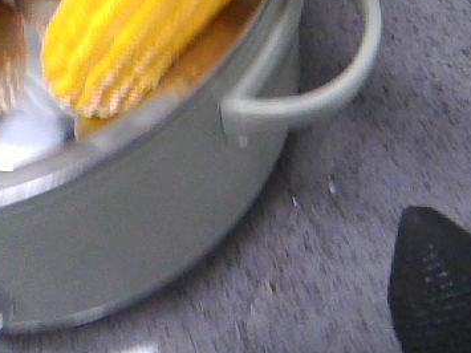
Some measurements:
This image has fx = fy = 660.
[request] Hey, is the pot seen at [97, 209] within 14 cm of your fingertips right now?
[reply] Yes.
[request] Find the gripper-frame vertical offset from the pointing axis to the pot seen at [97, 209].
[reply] 3.8 cm down.
